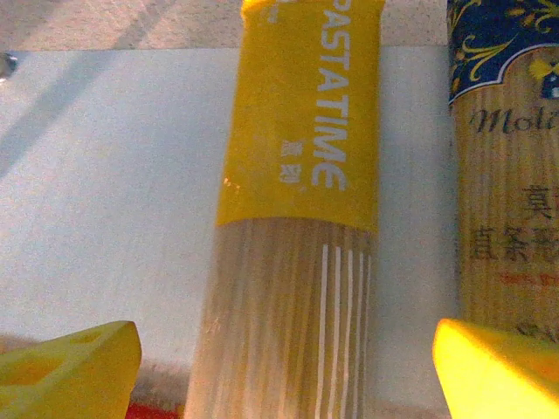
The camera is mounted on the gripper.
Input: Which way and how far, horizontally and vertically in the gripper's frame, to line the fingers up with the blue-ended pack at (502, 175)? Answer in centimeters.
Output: Right 9.4 cm, up 2.2 cm
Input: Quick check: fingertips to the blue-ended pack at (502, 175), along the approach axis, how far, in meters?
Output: 0.071 m
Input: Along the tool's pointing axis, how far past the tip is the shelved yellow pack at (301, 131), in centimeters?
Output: 9.4 cm
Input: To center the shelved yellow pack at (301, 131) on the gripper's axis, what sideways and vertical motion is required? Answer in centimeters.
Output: Right 0.8 cm, up 3.5 cm
